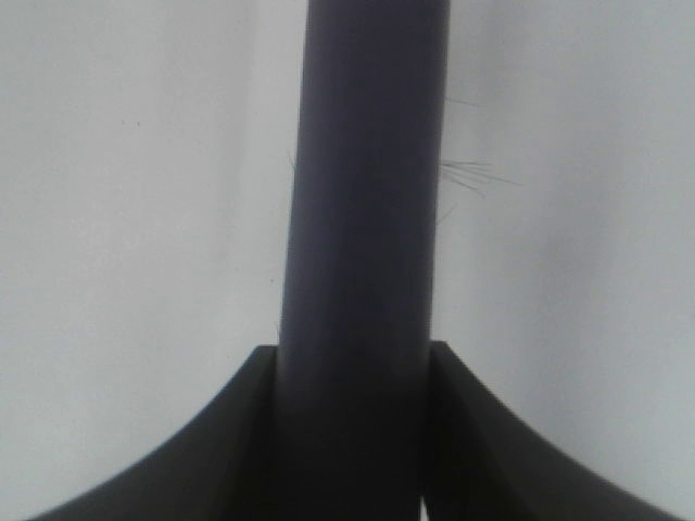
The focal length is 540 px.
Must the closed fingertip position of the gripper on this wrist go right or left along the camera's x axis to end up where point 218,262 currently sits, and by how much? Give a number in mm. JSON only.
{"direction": "left", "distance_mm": 60}

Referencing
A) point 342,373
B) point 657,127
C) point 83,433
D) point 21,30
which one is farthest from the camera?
point 657,127

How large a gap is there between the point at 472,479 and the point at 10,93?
0.237 meters

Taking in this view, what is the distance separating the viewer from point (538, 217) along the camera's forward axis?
27.2 cm

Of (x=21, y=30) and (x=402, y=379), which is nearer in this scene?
(x=402, y=379)

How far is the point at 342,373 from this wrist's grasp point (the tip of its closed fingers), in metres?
0.027

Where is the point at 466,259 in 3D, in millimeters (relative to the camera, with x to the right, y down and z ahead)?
(59, 8, 270)

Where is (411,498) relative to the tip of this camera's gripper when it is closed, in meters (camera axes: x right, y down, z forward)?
(0.011, 0.014, -0.023)

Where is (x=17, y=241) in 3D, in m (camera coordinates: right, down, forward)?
(-0.143, -0.001, 0.237)

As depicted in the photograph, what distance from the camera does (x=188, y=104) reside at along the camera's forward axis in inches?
9.43

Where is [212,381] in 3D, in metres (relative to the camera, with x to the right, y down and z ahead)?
(-0.065, 0.066, 0.259)

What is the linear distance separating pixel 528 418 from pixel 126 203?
22.6 cm

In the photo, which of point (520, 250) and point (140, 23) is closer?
point (140, 23)

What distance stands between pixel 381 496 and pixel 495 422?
2.5 centimetres

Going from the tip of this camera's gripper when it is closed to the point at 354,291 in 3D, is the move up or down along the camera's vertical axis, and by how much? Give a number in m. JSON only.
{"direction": "up", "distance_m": 0.023}

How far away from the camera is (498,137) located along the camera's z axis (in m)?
0.263

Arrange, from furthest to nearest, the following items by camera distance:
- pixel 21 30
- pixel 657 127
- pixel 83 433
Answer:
pixel 657 127
pixel 83 433
pixel 21 30

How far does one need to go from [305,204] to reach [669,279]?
259mm

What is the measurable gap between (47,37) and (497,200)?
0.212 metres

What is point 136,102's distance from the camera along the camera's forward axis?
0.236 meters

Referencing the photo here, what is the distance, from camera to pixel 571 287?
280mm

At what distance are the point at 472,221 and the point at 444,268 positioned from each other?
0.088 feet

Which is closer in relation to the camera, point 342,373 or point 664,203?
point 342,373

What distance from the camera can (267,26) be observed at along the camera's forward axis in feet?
0.787

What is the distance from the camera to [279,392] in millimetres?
101

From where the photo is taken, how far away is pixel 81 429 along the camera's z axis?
253 mm

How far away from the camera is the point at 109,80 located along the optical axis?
0.766 feet
